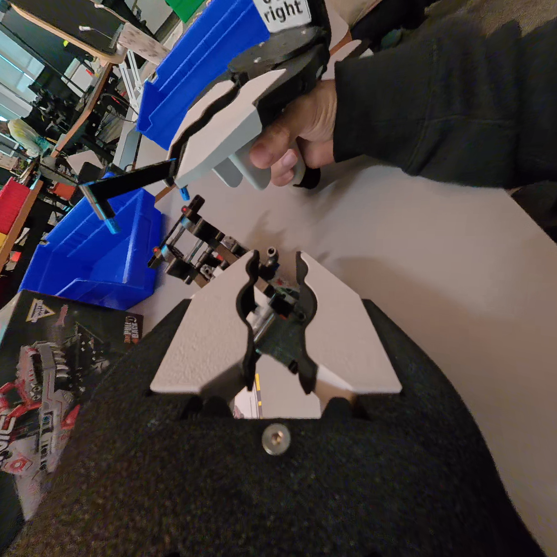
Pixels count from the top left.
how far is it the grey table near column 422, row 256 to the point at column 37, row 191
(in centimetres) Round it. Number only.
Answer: 231
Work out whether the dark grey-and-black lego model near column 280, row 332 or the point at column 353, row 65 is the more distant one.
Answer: point at column 353, row 65
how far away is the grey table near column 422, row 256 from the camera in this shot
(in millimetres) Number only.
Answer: 185
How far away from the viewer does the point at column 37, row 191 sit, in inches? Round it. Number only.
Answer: 62
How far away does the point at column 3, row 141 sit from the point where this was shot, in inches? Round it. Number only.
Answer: 130
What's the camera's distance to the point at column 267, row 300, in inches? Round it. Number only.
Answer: 6
